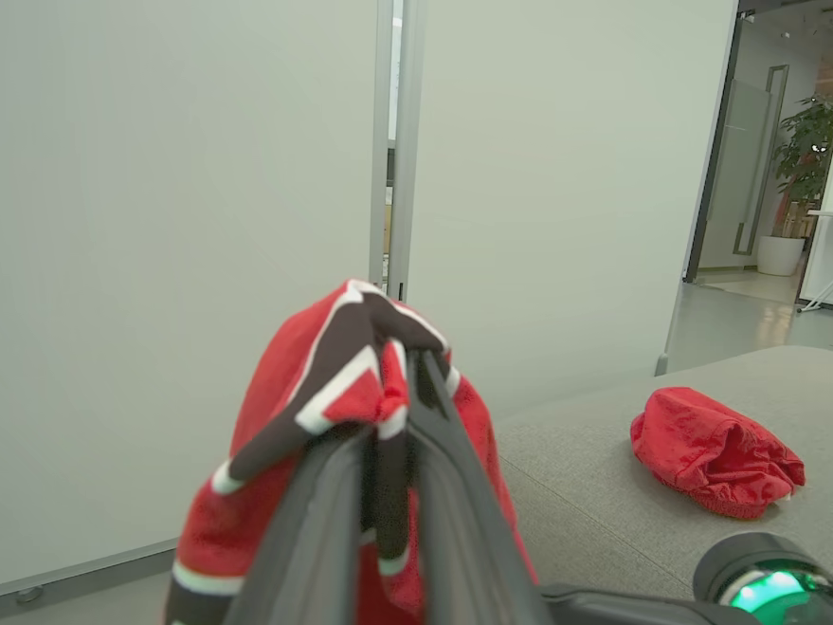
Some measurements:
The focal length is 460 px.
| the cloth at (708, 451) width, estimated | 9.4 cm |
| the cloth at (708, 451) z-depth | 45.8 cm |
